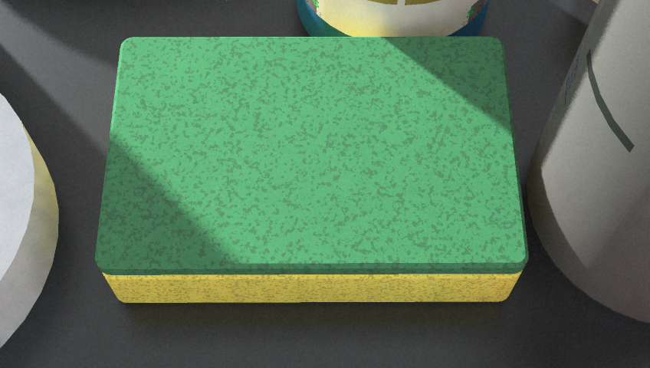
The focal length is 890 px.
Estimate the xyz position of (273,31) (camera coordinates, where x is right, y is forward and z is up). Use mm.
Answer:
(-16, 282, 48)

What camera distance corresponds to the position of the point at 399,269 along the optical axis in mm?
218

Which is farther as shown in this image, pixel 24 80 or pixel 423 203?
pixel 24 80

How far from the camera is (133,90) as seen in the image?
0.239m

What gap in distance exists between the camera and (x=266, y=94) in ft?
0.783

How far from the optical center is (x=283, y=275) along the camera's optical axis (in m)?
0.223

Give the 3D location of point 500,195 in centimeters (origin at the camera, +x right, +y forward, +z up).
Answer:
(4.4, 22.5, -0.3)

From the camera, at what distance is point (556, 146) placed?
0.719 feet

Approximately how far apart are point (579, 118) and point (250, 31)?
0.393 ft

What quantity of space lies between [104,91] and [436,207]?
0.368 ft

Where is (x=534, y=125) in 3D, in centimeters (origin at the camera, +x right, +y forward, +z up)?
(6.3, 26.6, 1.8)

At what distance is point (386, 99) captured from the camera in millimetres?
238

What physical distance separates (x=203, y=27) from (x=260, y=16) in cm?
1.8

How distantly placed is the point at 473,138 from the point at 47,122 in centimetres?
12.7

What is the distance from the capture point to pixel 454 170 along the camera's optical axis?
0.749ft

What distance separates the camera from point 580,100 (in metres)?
0.199

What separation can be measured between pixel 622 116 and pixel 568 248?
57 mm

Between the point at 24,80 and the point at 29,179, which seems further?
the point at 24,80

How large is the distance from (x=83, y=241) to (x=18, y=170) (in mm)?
29

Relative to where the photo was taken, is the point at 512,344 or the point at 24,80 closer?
the point at 512,344

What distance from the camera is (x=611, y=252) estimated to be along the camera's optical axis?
0.701 ft
